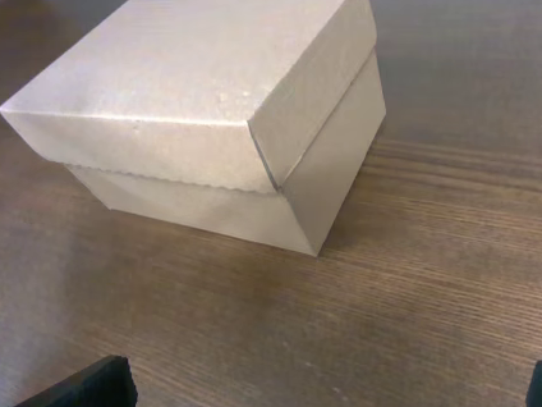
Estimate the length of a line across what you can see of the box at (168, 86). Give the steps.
Physical size: about 22.0 cm
Edges: (57, 61), (374, 133)
Apparent size = sqrt((374 - 57)^2 + (133 - 61)^2) = 325 px
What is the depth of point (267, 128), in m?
0.185
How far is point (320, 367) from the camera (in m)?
0.214
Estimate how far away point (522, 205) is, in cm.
24.2
